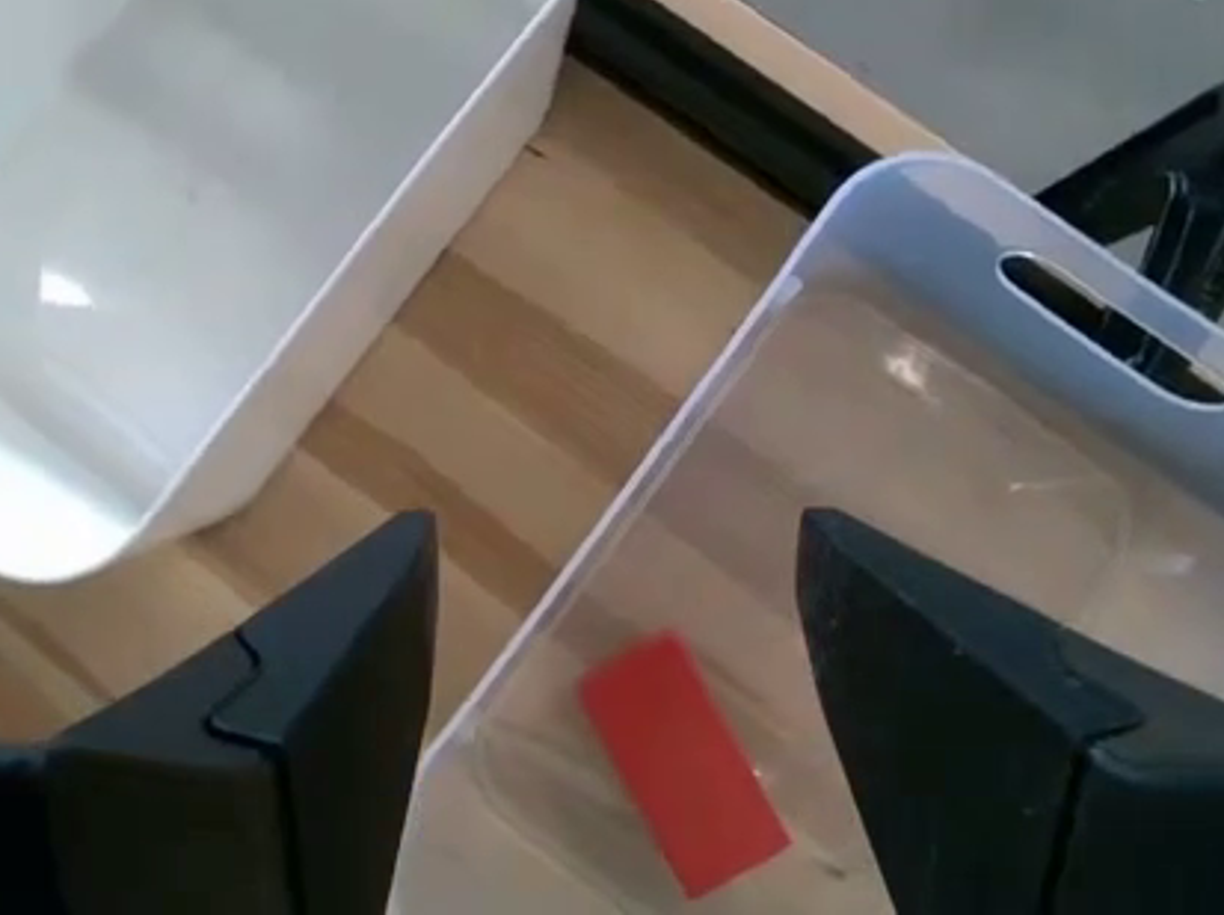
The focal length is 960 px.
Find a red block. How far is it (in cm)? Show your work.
Location: (680, 762)
Edges: (630, 791), (734, 734)
Size in the image = √((734 - 630)² + (791 - 734)²) = 119 px
Actual size ≈ 3.1 cm
Distance = focal length · actual size / size in the image = 960 · 3.1 / 119 = 25.0 cm
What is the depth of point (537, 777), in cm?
26.9
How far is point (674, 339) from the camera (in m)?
0.28
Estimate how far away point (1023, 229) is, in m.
0.21
